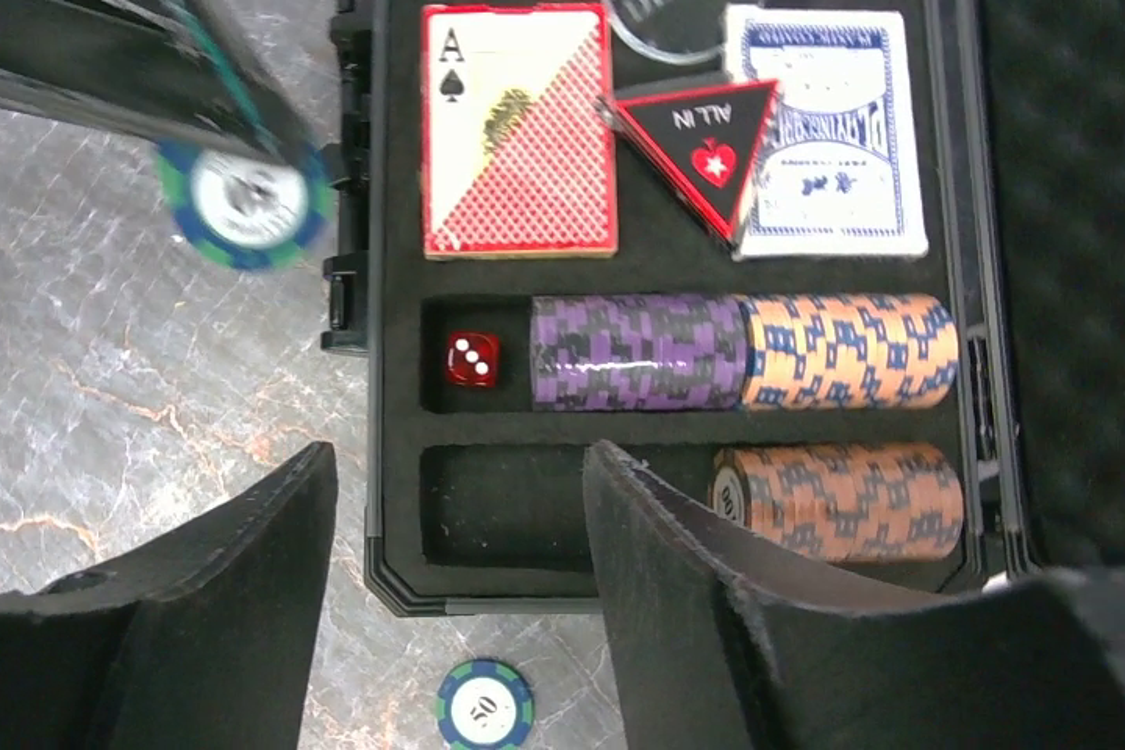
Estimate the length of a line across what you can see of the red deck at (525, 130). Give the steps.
Actual size ≈ 6.4 cm
Edge pixels: (423, 133), (610, 128)
Apparent size = √((610 - 423)² + (133 - 128)²) = 187 px
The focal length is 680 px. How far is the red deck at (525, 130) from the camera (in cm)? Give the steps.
Depth = focal length × actual size / apparent size = 680 × 6.4 / 187 = 23.3 cm
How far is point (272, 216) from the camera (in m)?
0.174
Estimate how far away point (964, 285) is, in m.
0.233
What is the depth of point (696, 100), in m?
0.225
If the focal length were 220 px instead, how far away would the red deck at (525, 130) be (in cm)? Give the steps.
Depth = focal length × actual size / apparent size = 220 × 6.4 / 187 = 7.5 cm
